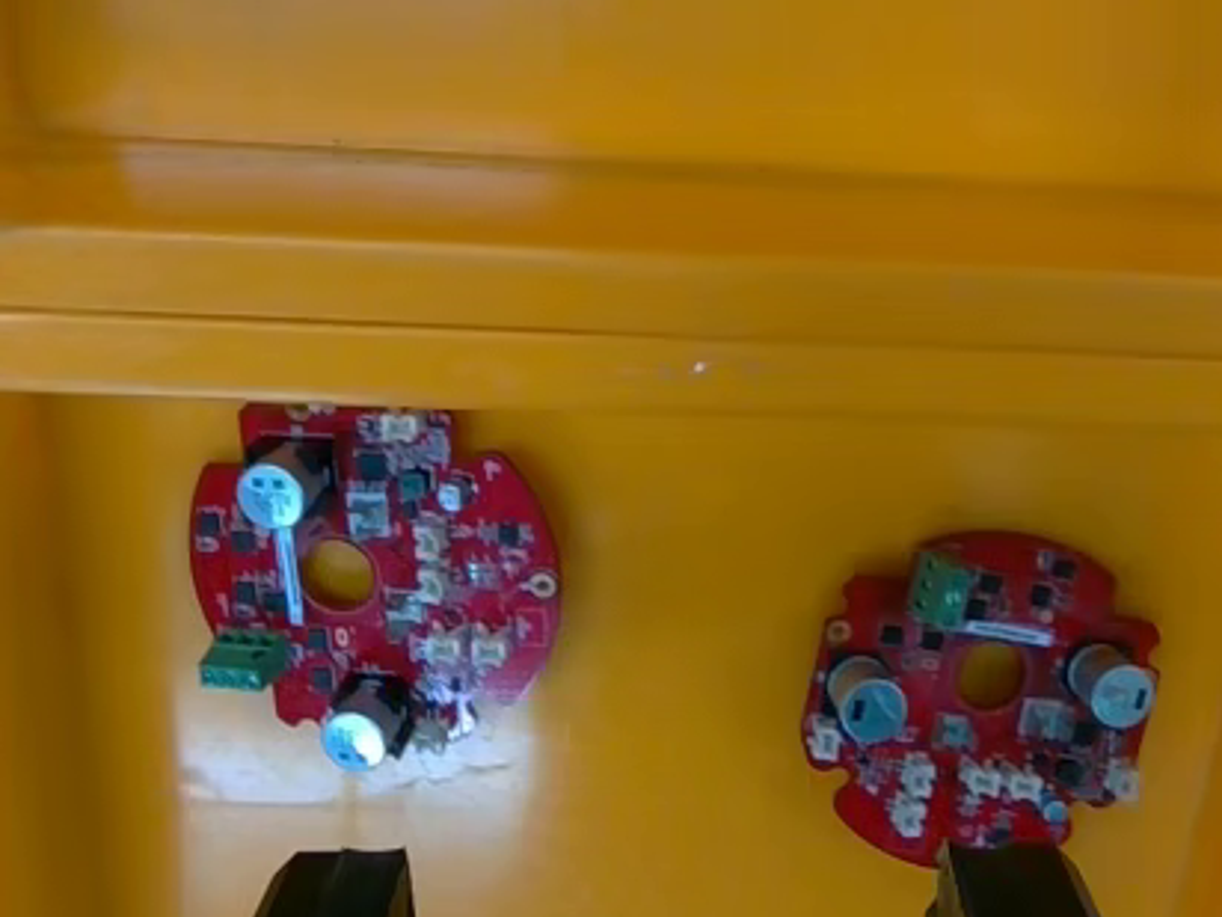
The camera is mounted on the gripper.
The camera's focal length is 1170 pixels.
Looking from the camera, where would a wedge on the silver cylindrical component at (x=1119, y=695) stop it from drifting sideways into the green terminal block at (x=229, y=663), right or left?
left
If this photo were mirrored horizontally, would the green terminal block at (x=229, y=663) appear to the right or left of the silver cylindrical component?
right
